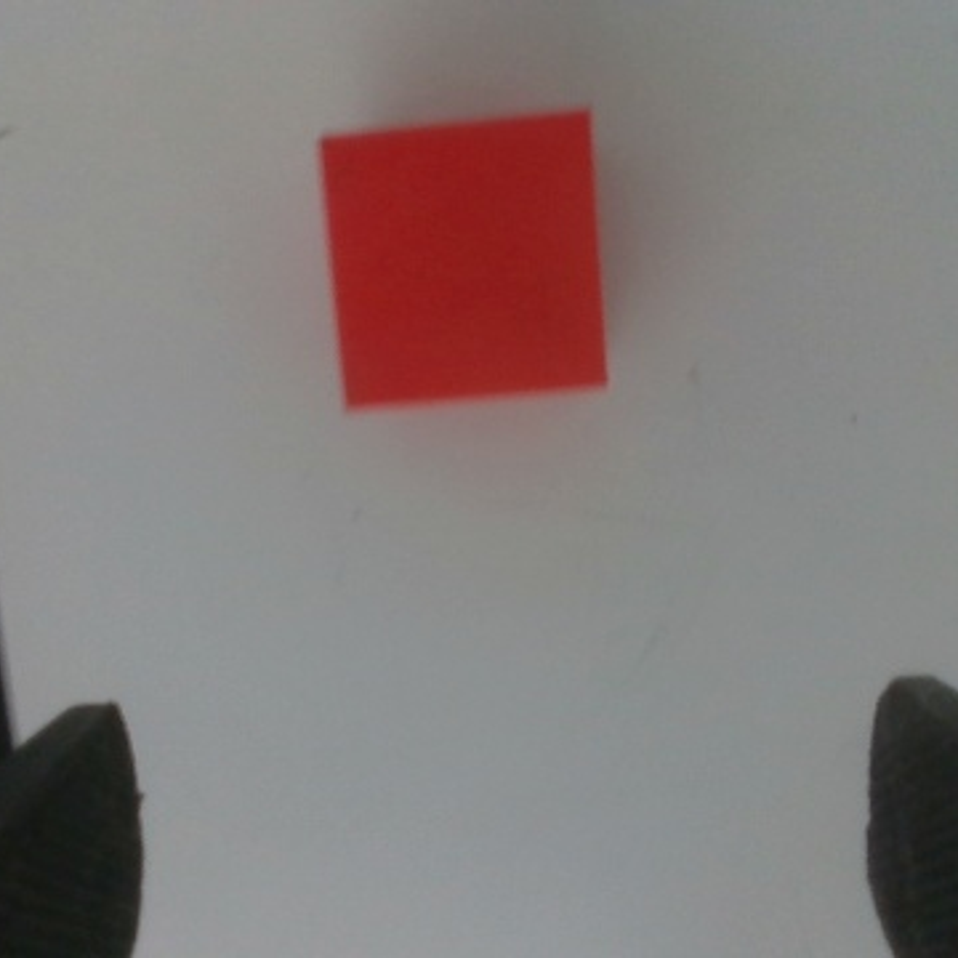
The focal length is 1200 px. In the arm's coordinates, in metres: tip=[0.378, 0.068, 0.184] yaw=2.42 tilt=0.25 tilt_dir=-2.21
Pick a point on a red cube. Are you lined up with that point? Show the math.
Red cube: at (459, 200)
Going straight down, the gripper lands at: (510, 534)
Error right in the image ≈ -0.006 m
Error up in the image ≈ 0.069 m
Image right, in the arm's axes = (cos(yaw), sin(yaw)) = (cos(2.42), sin(2.42)) = (-0.751, 0.661)
Image up, in the arm's axes = (-sin(yaw), cos(yaw)) = (-0.661, -0.751)
Move = error right × image right + error up × image up = -0.006 × (-0.751, 0.661) + 0.069 × (-0.661, -0.751) = (-0.041, -0.056) m
New position = tip + move = (0.378, 0.068) + (-0.041, -0.056) = (0.337, 0.012) m
Length of the move = √((-0.041)² + (-0.056)²) = 0.069 m
Lined up (within 0.02 m)? 0.069 ≥ 0.02, so no
